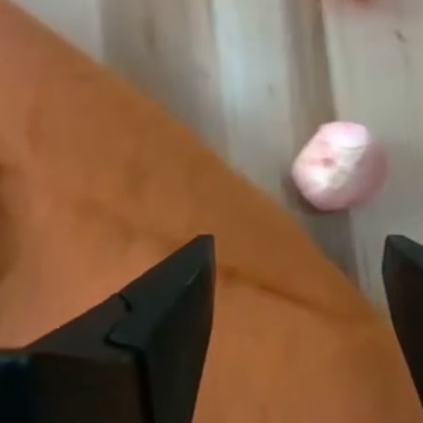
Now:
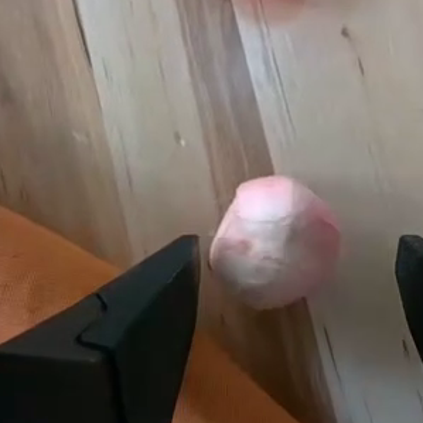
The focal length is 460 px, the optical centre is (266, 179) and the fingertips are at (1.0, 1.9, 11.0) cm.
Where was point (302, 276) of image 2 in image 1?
[360, 188]
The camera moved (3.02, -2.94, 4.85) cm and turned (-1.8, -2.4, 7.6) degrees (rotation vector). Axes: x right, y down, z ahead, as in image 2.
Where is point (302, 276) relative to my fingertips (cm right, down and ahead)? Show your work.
Same point in image 1: (360, 188)
Lens distortion: small
Without the rotation = (360, 188) rotated by (1.8, 2.4, -7.6) degrees = (380, 160)
Shift in y = 160 − 276 = -116 px
Pixels from centre = 160 − 179 = -19 px
Depth = (focal length × move down − pixels from centre × move ahead) ÷ shift = (460 × (-2.94) − (-19) × 4.85) ÷ (-116) = (-1352.4 − (-92.15)) ÷ (-116) = -1260.25 ÷ (-116) = 10.9 cm
Right of the camera = (x − centre x) × depth ÷ focal length = (302 − 266) × 10.9 ÷ 460 = 0.9 cm
Down from the camera = (y − centre y) × depth ÷ focal length = (276 − 179) × 10.9 ÷ 460 = 2.3 cm
From the fingertips = (right, down, depth) − fingertips = (0.9, 2.3, 10.9) − (1.0, 1.9, 11.0) = (-0.1, 0.4, -0.1) cm
Between the fingers? yes
